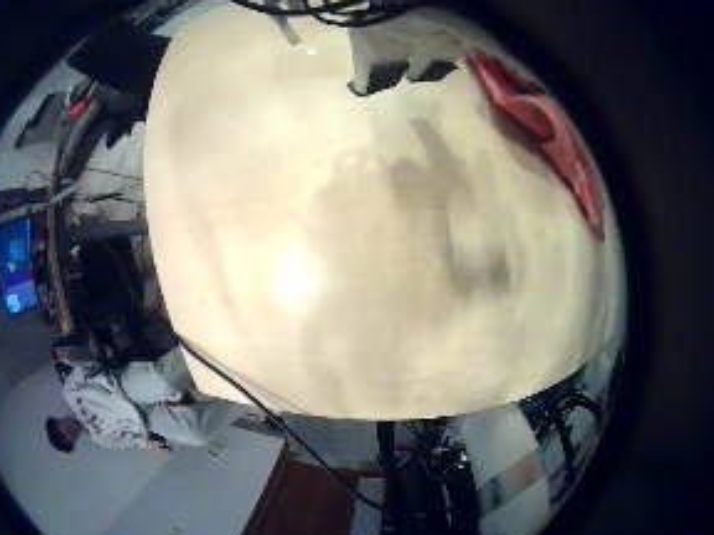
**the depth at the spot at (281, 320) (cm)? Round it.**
15 centimetres.

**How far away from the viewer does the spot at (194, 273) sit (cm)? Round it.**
The camera is 14 centimetres from the spot at (194, 273).

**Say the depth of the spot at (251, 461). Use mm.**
Close to 702 millimetres.

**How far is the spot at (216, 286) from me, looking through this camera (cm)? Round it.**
The camera is 14 centimetres from the spot at (216, 286).

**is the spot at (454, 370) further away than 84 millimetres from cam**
yes

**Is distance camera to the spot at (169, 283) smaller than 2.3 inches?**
no

